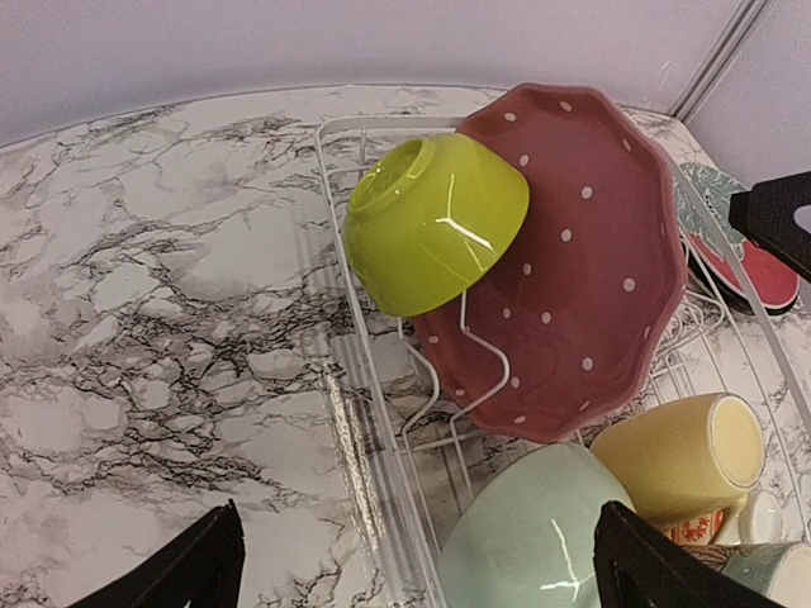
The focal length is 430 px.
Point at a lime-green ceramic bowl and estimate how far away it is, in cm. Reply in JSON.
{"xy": [437, 209], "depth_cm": 19.5}
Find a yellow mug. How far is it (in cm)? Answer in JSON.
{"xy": [686, 459], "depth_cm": 18.7}
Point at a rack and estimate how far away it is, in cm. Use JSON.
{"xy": [437, 461], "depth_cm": 27.3}
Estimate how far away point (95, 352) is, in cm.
25.5
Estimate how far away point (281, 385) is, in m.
0.277
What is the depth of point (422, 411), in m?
0.287
